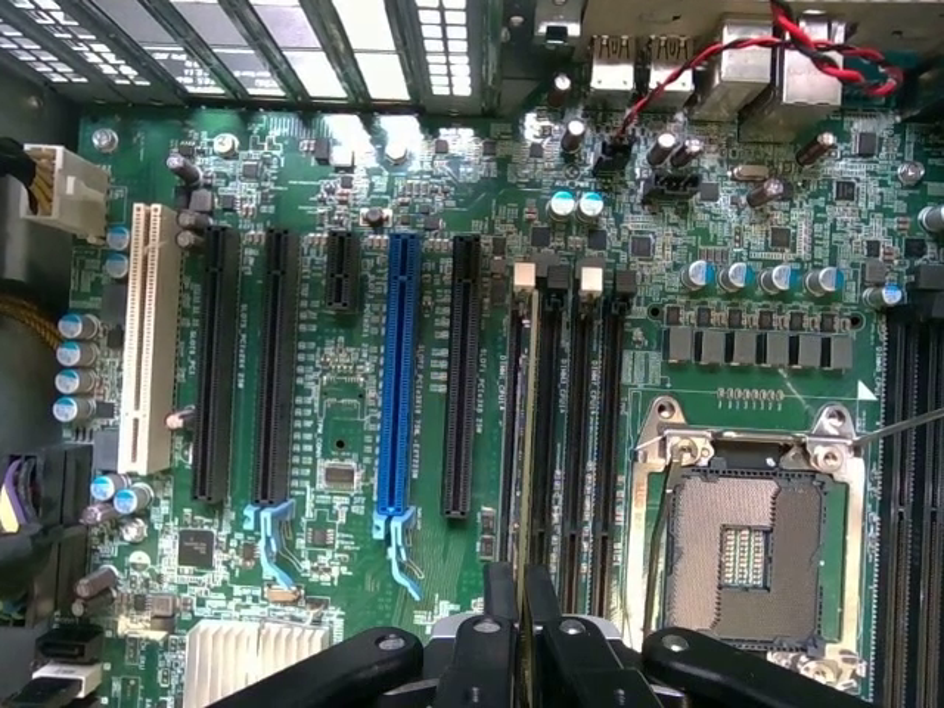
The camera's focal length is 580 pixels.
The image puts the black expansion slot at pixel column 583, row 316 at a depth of 18.8 cm.
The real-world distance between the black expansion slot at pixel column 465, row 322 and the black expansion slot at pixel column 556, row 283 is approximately 3.3 cm.
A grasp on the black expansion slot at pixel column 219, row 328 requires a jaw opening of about 1.2 cm.
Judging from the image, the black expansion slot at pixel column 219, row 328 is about 8.9 cm long.
